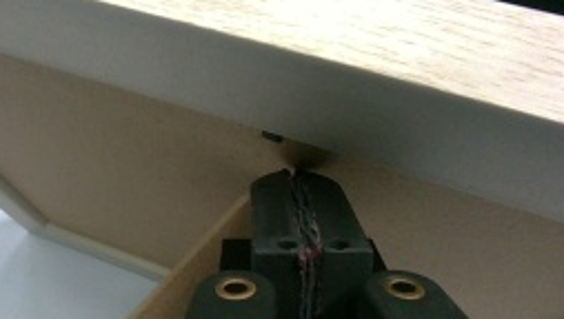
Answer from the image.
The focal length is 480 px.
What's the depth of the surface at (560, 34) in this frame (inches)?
Close to 3.0 in.
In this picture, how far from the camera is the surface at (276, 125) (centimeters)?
It's roughly 8.6 cm from the lens.
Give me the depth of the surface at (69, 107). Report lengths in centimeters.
Roughly 13.8 cm from the viewpoint.
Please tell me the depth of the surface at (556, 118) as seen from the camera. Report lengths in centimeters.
7.3 cm, roughly.
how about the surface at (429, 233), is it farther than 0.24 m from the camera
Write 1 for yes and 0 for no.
0
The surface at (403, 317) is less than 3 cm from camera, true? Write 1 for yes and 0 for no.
0
